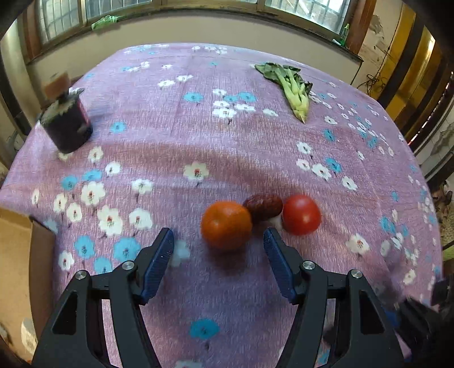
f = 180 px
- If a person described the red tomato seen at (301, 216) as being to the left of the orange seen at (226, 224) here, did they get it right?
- No.
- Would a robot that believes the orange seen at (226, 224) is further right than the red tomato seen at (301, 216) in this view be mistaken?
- Yes.
